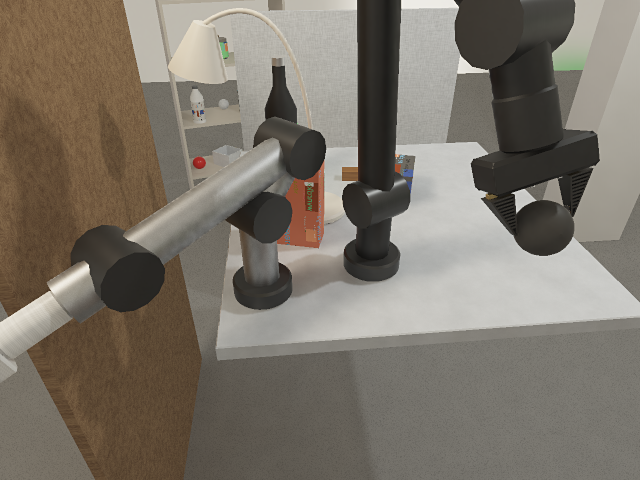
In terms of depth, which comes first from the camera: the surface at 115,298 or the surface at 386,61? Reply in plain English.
The surface at 115,298 is closer to the camera.
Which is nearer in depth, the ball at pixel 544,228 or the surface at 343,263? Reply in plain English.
The ball at pixel 544,228 is closer.
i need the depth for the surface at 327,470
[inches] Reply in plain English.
The surface at 327,470 sits about 56.1 in away.
